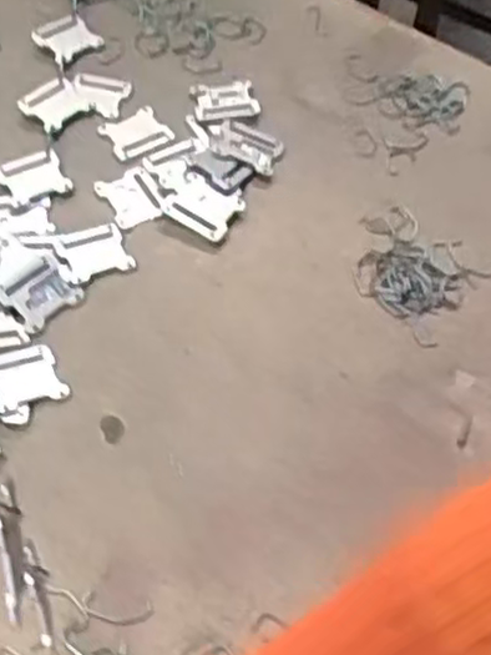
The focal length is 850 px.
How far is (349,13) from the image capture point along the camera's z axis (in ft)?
2.696

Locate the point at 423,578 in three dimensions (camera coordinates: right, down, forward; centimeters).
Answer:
(6.3, 9.0, 30.7)

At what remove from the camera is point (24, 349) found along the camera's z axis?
566mm

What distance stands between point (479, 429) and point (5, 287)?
13.06 inches

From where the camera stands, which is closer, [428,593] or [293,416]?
[428,593]

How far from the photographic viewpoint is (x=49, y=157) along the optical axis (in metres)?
0.675

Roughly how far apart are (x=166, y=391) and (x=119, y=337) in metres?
0.053

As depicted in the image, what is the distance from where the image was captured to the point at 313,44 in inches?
31.55

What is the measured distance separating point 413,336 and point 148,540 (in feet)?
0.795

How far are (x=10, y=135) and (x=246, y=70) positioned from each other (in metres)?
0.211

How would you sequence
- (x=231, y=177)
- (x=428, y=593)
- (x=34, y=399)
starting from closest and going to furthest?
1. (x=428, y=593)
2. (x=34, y=399)
3. (x=231, y=177)

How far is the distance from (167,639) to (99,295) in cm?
25.3

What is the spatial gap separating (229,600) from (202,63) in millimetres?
480

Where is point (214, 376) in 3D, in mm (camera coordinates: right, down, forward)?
(-22, 34, 581)

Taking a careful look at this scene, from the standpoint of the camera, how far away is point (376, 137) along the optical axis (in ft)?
2.420

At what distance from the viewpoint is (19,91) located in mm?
727

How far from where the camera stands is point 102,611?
468 millimetres

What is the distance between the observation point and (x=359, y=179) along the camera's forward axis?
0.704 metres

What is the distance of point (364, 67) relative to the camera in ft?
2.577

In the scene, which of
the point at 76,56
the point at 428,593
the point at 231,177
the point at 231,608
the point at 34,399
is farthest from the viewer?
the point at 76,56

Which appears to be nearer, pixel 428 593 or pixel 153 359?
pixel 428 593

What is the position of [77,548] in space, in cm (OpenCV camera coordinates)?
(-10.0, 13.2, 49.0)
